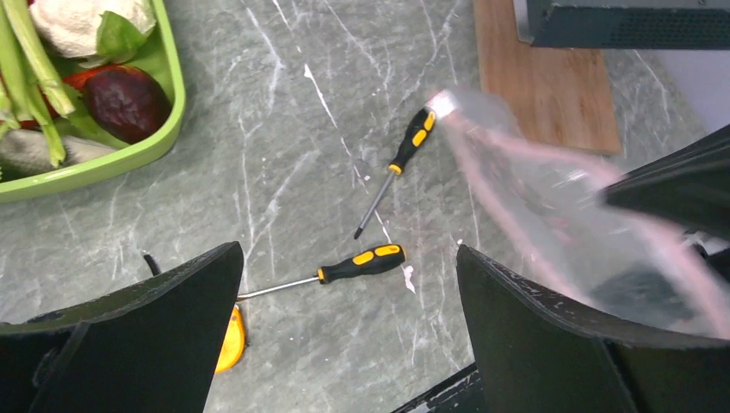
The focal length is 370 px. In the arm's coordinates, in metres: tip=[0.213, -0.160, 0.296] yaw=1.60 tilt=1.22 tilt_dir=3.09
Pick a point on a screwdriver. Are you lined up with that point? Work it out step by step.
Screwdriver: pixel (422, 124)
Going straight down, the gripper lands at: (299, 304)
Error right in the image ≈ 0.136 m
Error up in the image ≈ 0.224 m
Image right, in the arm's axes = (cos(yaw), sin(yaw)) = (cos(1.60), sin(1.60)) = (-0.029, 1.000)
Image up, in the arm's axes = (-sin(yaw), cos(yaw)) = (-1.000, -0.029)
Move = error right × image right + error up × image up = 0.136 × (-0.029, 1.000) + 0.224 × (-1.000, -0.029) = (-0.228, 0.130) m
Goal = tip + move = (0.213, -0.160) + (-0.228, 0.130) = (-0.015, -0.030) m
Distance to move = √((-0.228)² + 0.130²) = 0.262 m
Lined up (within 0.02 m)? 0.262 ≥ 0.02, so no
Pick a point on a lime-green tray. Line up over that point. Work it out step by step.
Lime-green tray: pixel (156, 59)
Going straight down, the gripper lands at: (299, 304)
Error right in the image ≈ -0.191 m
Error up in the image ≈ 0.275 m
Image right, in the arm's axes = (cos(yaw), sin(yaw)) = (cos(1.60), sin(1.60)) = (-0.029, 1.000)
Image up, in the arm's axes = (-sin(yaw), cos(yaw)) = (-1.000, -0.029)
Move = error right × image right + error up × image up = -0.191 × (-0.029, 1.000) + 0.275 × (-1.000, -0.029) = (-0.269, -0.199) m
Goal = tip + move = (0.213, -0.160) + (-0.269, -0.199) = (-0.056, -0.359) m
Distance to move = √((-0.269)² + (-0.199)²) = 0.335 m
Lined up already (within 0.02 m)? 0.335 ≥ 0.02, so no
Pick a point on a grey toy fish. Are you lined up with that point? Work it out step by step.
Grey toy fish: pixel (23, 144)
Going straight down, the gripper lands at: (299, 304)
Error right in the image ≈ -0.261 m
Error up in the image ≈ 0.127 m
Image right, in the arm's axes = (cos(yaw), sin(yaw)) = (cos(1.60), sin(1.60)) = (-0.029, 1.000)
Image up, in the arm's axes = (-sin(yaw), cos(yaw)) = (-1.000, -0.029)
Move = error right × image right + error up × image up = -0.261 × (-0.029, 1.000) + 0.127 × (-1.000, -0.029) = (-0.119, -0.265) m
Goal = tip + move = (0.213, -0.160) + (-0.119, -0.265) = (0.094, -0.425) m
Distance to move = √((-0.119)² + (-0.265)²) = 0.290 m
Lined up (within 0.02 m)? 0.290 ≥ 0.02, so no
